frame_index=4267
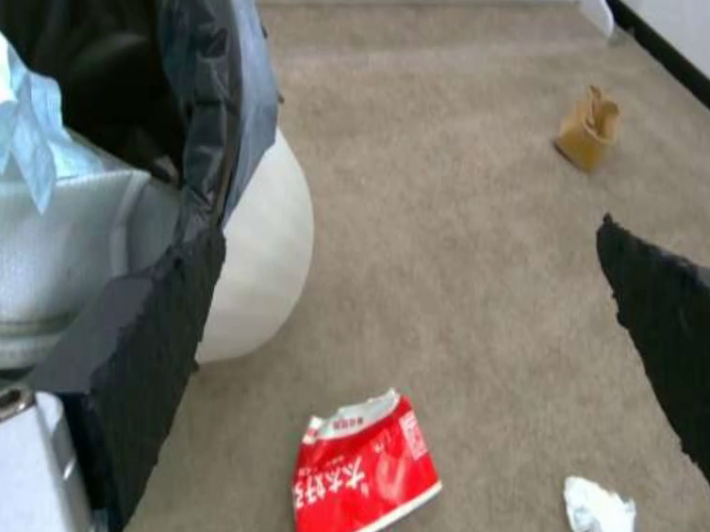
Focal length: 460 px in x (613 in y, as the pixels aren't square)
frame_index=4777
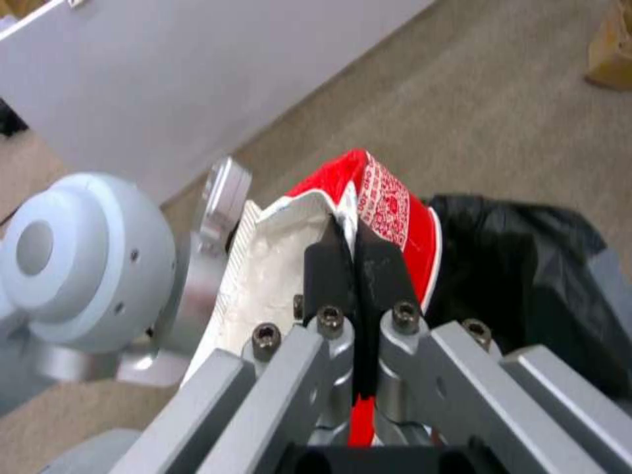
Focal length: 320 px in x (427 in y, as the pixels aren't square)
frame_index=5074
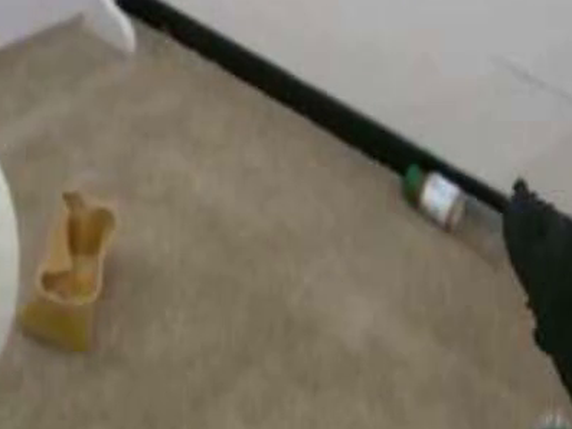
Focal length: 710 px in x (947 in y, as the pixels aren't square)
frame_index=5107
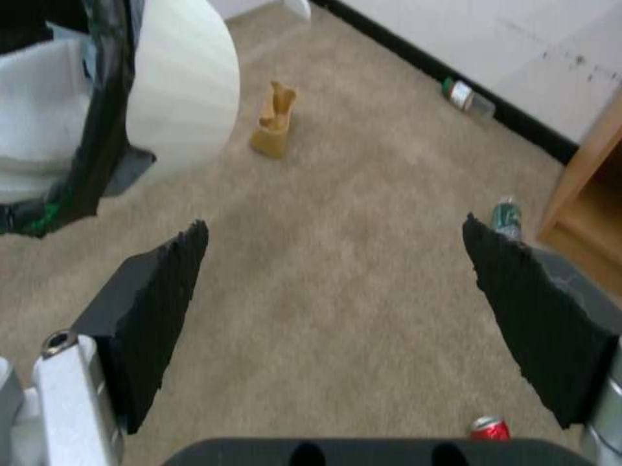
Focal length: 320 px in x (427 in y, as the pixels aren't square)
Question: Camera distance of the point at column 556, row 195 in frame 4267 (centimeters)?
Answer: 86.2 cm

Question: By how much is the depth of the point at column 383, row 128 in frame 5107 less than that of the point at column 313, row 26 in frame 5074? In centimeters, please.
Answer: 36.7 cm

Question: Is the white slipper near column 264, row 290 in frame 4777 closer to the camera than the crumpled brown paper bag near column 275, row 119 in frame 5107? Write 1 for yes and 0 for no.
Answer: 1

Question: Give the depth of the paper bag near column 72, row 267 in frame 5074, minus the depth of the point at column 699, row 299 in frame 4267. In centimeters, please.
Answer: 74.5 cm

